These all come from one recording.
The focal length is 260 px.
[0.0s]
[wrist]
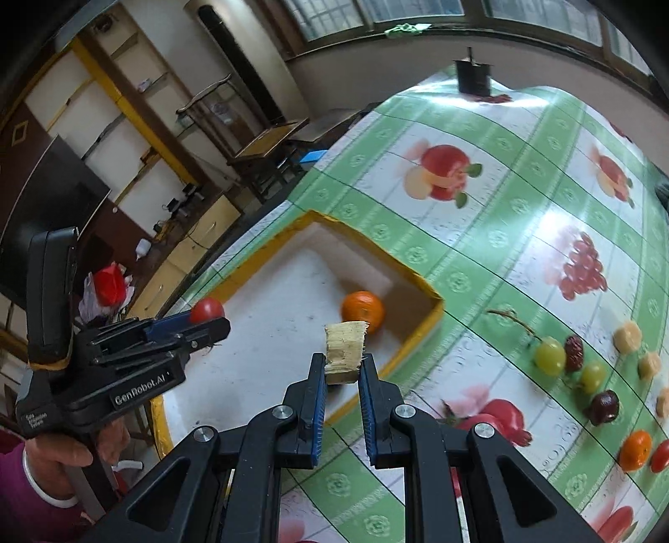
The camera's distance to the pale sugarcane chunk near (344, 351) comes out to 117 millimeters.
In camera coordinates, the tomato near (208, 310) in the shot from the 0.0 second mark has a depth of 188 millimeters.
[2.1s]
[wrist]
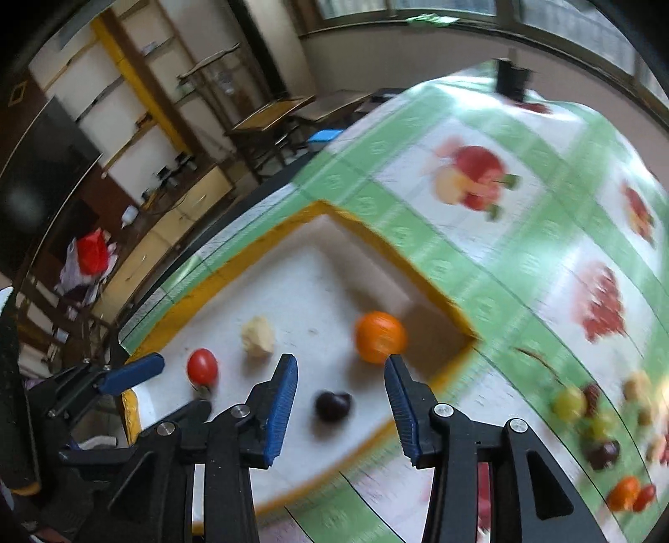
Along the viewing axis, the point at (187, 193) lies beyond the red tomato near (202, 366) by 1141 millimeters.
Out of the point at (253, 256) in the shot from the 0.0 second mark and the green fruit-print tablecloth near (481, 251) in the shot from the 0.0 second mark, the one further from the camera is the point at (253, 256) in the shot from the 0.0 second mark.
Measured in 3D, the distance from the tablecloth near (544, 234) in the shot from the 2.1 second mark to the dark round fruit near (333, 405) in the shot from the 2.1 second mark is 248 millimeters.
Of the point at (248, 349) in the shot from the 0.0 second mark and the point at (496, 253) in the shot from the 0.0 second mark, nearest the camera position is the point at (496, 253) in the shot from the 0.0 second mark.
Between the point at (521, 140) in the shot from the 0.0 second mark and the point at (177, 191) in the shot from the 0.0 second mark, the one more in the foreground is the point at (521, 140) in the shot from the 0.0 second mark.
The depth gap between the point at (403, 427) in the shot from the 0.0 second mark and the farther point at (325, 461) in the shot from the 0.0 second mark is 108 millimeters.
